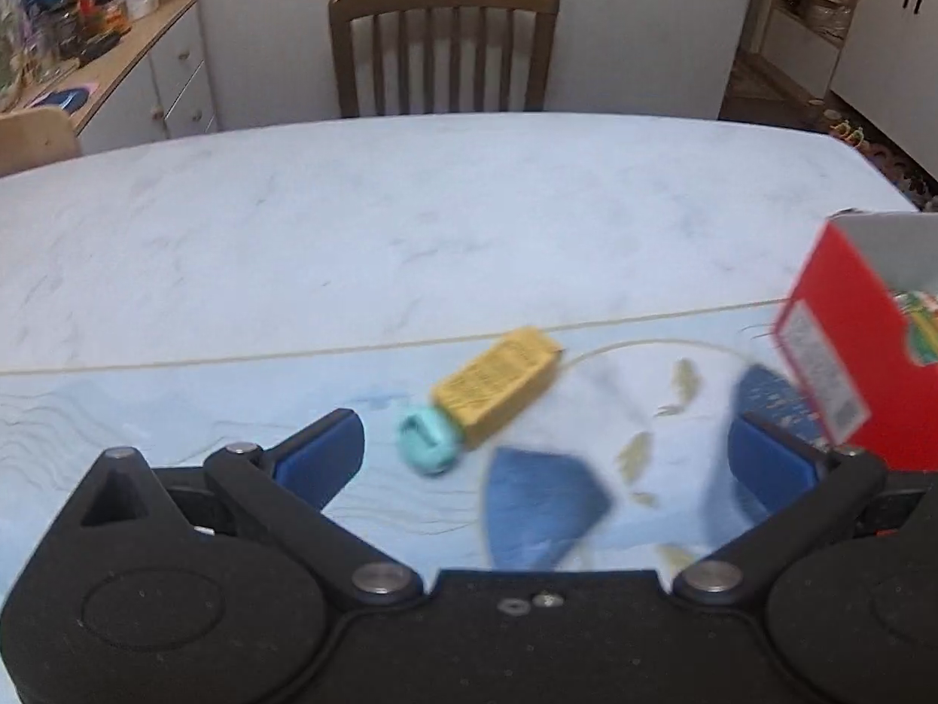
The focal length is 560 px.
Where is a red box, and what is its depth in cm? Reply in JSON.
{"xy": [844, 333], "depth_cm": 31.9}
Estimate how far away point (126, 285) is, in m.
0.358
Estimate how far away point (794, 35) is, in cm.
262.4
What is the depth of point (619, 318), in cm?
39.5
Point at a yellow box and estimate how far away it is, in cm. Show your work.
Location: (496, 384)
Endpoints: (482, 354), (522, 409)
Span in the image = sqrt((522 - 482)^2 + (409 - 354)^2) = 68 px
True span ≈ 3.9 cm
Distance = focal length * true span / span in the image = 560 * 3.9 / 68 = 32.1 cm
